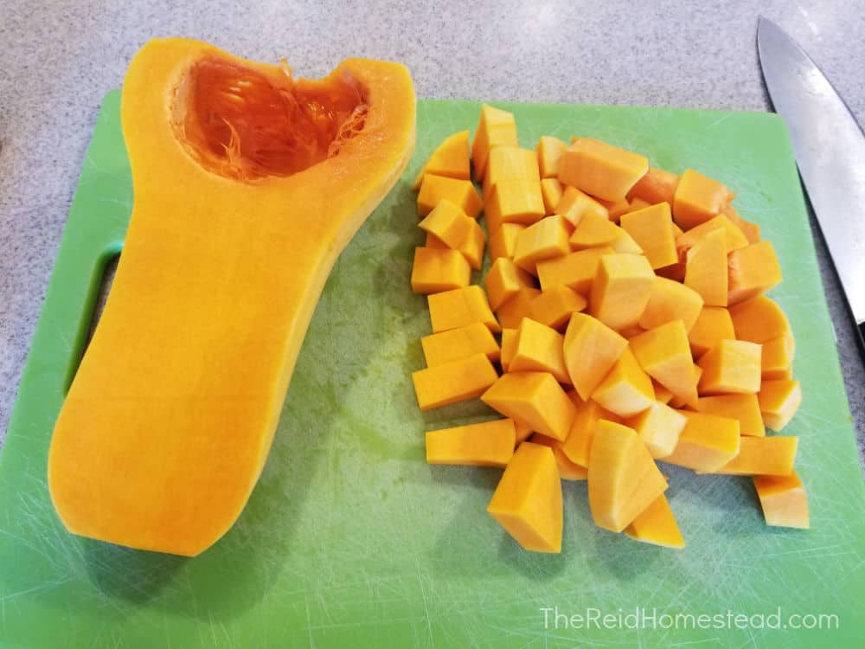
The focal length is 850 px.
- Let me know whether the pile of squash cubes at (601, 334) exceeds 9 centimetres in width.
- Yep
- From the camera, how far is the butternut squash half at (218, 281)?
- 32.0 centimetres
- How wide must the gripper open to fit around the squash cube at (530, 499)?
- 3.0 centimetres
- what's the real distance the butternut squash half at (218, 281) to the squash cube at (530, 499)
- 14.9 centimetres
